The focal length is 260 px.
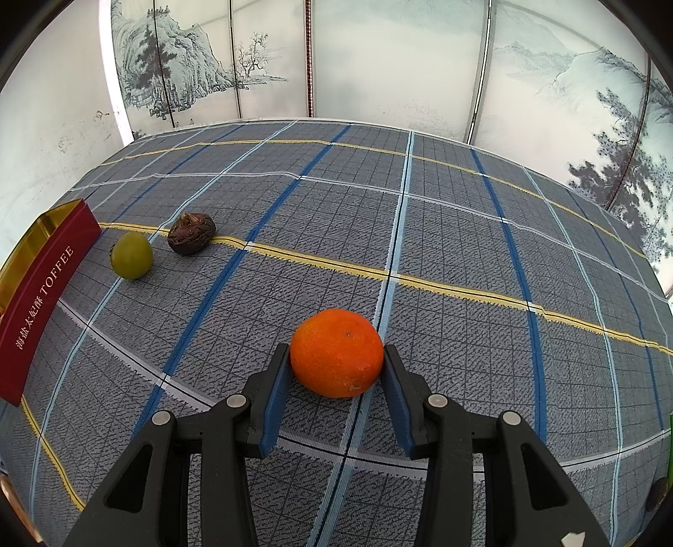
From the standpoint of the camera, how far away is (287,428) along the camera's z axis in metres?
0.104

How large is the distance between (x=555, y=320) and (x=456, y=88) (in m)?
0.687

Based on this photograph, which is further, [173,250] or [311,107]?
[311,107]

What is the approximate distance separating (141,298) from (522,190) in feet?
1.409

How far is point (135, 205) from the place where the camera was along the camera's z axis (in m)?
0.235

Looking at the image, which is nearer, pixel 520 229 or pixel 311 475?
pixel 311 475

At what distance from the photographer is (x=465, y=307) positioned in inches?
5.75

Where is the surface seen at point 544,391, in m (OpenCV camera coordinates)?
(0.125, 0.062, 0.106)

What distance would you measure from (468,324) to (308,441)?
10.9cm

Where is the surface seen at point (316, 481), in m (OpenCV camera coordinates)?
(-0.008, 0.084, 0.088)

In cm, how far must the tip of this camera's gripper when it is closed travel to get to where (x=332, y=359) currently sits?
3.3

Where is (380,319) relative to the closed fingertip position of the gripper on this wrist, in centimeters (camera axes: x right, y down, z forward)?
(2.5, -1.8, 1.3)

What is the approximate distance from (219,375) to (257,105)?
1079 mm

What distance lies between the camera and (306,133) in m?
0.346

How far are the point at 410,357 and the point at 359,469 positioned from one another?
0.205 ft

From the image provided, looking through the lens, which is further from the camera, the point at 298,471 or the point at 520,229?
the point at 520,229

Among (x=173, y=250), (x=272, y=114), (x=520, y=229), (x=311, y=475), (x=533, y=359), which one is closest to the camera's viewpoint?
(x=311, y=475)

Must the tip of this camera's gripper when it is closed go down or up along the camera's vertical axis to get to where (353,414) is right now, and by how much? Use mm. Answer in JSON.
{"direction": "down", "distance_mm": 23}

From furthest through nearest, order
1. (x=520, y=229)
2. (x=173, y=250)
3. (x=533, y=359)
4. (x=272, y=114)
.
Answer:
1. (x=272, y=114)
2. (x=520, y=229)
3. (x=173, y=250)
4. (x=533, y=359)

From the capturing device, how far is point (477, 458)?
9.0 cm

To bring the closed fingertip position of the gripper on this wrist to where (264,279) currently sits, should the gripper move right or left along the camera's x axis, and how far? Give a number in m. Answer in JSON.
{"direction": "left", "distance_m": 0.045}

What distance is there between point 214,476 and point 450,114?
32.30 inches

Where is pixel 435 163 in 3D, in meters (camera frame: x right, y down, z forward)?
(0.127, -0.153, 0.281)

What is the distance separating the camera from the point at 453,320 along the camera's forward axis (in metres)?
0.140

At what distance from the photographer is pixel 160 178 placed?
277 mm

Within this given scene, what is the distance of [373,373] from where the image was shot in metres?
0.100

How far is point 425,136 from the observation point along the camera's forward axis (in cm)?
35.7
